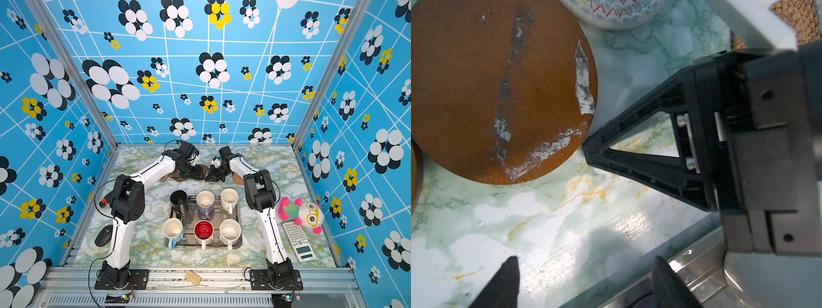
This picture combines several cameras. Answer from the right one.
fingertip-to-rattan at column 796, row 13 lateral offset	8in right
the scuffed disc at column 492, row 79 horizontal side vs hand	left
Fingers up or down in cam image for the rattan at column 796, row 13	up
jaw tips to the scuffed disc at column 492, row 79 forward along the approach axis	3in
the rattan at column 796, row 13 distance along gripper axis	7in
gripper line to the scuffed disc at column 492, row 79, vertical (wrist cam)	2in up
